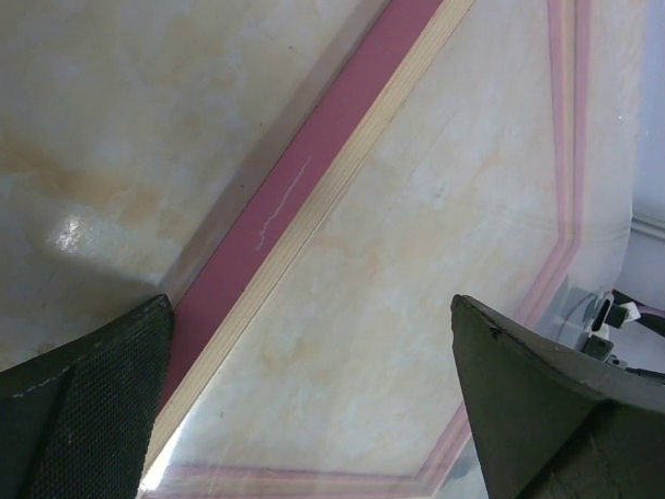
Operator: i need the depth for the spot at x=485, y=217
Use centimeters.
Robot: 33.3 cm
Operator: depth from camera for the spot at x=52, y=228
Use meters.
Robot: 0.115 m
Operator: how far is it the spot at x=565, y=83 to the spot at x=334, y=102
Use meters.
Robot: 0.241 m
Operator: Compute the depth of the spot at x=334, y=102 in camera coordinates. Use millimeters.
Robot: 166 mm
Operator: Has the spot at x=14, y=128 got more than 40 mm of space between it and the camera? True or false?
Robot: true
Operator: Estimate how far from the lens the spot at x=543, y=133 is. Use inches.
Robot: 13.8 in
